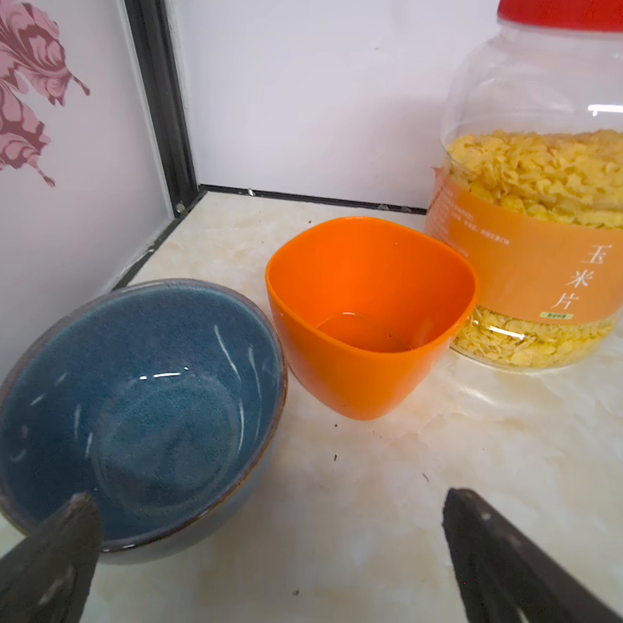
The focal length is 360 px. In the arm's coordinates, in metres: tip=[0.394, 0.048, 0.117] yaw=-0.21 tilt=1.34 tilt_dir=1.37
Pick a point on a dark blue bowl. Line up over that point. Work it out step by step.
Dark blue bowl: at (139, 404)
Going straight down, the gripper lands at: (274, 618)
Error right in the picture ≈ -0.082 m
Error up in the picture ≈ 0.098 m
Picture right, in the arm's axes = (cos(yaw), sin(yaw)) = (cos(-0.21), sin(-0.21)) = (0.978, -0.208)
Picture up, in the arm's axes = (-sin(yaw), cos(yaw)) = (0.208, 0.978)
Move = error right * picture right + error up * picture up = -0.082 * (0.978, -0.208) + 0.098 * (0.208, 0.978) = (-0.060, 0.113) m
Target = tip + move = (0.394, 0.048) + (-0.060, 0.113) = (0.334, 0.161) m
Length of the move = sqrt((-0.060)^2 + 0.113^2) = 0.128 m
Lined up before moving (within 0.02 m)? 0.128 >= 0.02, so no
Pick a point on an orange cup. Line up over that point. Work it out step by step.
Orange cup: at (373, 293)
Going straight down, the gripper lands at: (274, 618)
Error right in the picture ≈ 0.080 m
Error up in the picture ≈ 0.178 m
Picture right, in the arm's axes = (cos(yaw), sin(yaw)) = (cos(-0.21), sin(-0.21)) = (0.978, -0.208)
Picture up, in the arm's axes = (-sin(yaw), cos(yaw)) = (0.208, 0.978)
Move = error right * picture right + error up * picture up = 0.080 * (0.978, -0.208) + 0.178 * (0.208, 0.978) = (0.115, 0.157) m
Target = tip + move = (0.394, 0.048) + (0.115, 0.157) = (0.509, 0.205) m
Length of the move = sqrt(0.115^2 + 0.157^2) = 0.195 m
Lined up before moving (within 0.02 m)? 0.195 >= 0.02, so no
